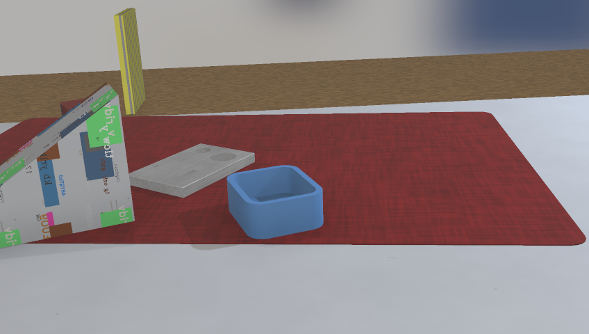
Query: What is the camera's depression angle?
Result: 20°
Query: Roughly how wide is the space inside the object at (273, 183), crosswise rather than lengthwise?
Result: 6cm
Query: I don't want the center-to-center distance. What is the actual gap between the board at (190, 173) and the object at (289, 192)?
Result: 5cm
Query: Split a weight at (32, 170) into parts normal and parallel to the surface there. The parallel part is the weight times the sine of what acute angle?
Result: 90°
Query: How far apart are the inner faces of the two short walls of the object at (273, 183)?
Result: 7cm
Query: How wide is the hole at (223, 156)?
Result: 3cm
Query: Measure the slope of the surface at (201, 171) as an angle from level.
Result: 0°
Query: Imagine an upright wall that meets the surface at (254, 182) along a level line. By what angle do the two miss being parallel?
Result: 0°
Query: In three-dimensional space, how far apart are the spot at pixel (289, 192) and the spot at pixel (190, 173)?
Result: 11cm
